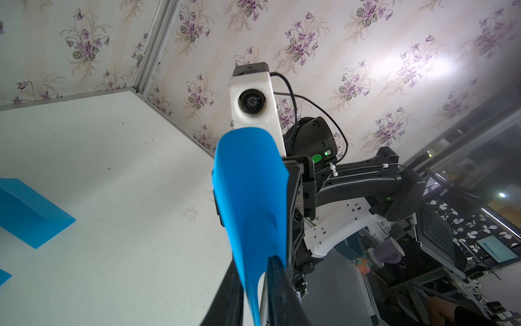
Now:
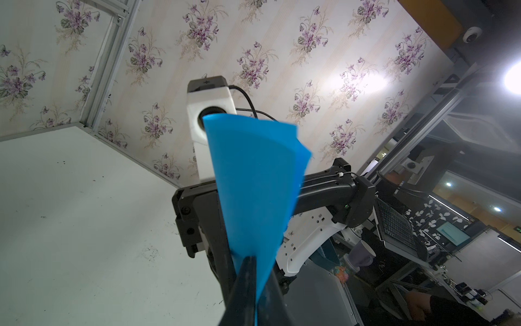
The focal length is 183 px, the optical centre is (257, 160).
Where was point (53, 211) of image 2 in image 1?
[116, 164]
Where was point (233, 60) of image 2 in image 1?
[281, 33]
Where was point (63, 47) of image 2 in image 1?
[124, 12]
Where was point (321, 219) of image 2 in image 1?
[358, 208]
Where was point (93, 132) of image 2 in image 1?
[143, 97]
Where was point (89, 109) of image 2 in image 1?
[141, 75]
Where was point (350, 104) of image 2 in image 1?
[406, 90]
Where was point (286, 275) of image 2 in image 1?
[313, 255]
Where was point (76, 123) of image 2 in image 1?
[130, 88]
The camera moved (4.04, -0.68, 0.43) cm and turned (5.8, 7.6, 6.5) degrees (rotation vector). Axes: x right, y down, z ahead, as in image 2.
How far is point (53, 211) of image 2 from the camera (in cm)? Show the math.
Same point in image 1: (116, 164)
Lens distortion: small
Without the rotation = (116, 164) rotated by (-5.8, -7.6, -6.5) degrees = (73, 204)
Disparity in x = 73 - 53 = 20 px
Pixels from centre = 73 - 257 = -184 px
Depth = (focal length * move right - pixels from centre * move ahead) / disparity = (183 * 4.04 - (-184) * 0.43) / 20 = (739.32 - (-79.12)) / 20 = 818.44 / 20 = 40.9 cm
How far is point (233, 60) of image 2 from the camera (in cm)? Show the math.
Same point in image 1: (281, 33)
Lens distortion: small, but non-square pixels can throw off triangulation
Depth ≈ 67.0 cm
